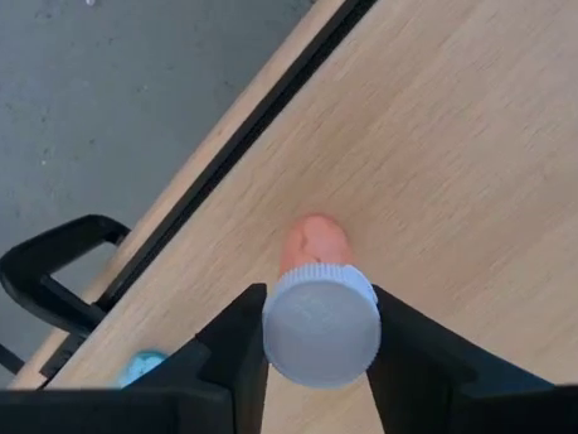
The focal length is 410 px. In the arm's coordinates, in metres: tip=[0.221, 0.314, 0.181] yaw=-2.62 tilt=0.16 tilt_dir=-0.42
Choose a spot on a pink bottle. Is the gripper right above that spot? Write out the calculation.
Pink bottle: pixel (319, 317)
Where the gripper would land: (323, 302)
Offset right in the image ≈ 0.000 m
Offset up in the image ≈ 0.007 m, after correcting for the viewing angle (in raw pixels, the point is below the landing spot)
Image right, in the arm's axes = (cos(yaw), sin(yaw)) = (cos(-2.62), sin(-2.62)) = (-0.867, -0.498)
Image up, in the arm's axes = (-sin(yaw), cos(yaw)) = (0.498, -0.867)
Move = offset right × image right + offset up × image up = 0.000 × (-0.867, -0.498) + 0.007 × (0.498, -0.867) = (0.003, -0.006) m
Target = tip + move = (0.221, 0.314) + (0.003, -0.006) = (0.224, 0.308) m
Distance to move = √(0.003² + (-0.006)²) = 0.007 m
Lined up (within 0.02 m)? 0.007 < 0.02, so yes
